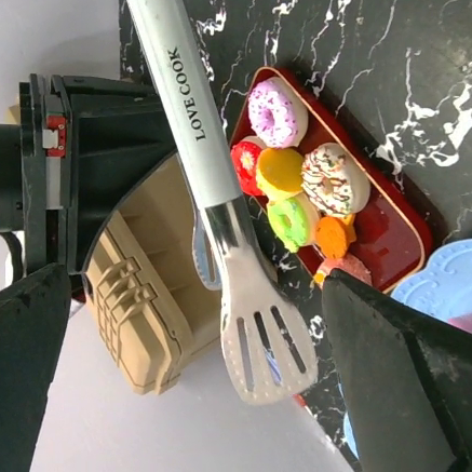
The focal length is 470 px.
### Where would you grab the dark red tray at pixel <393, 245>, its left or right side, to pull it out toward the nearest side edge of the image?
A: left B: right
B

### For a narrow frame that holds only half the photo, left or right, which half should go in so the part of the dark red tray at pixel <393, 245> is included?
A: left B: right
B

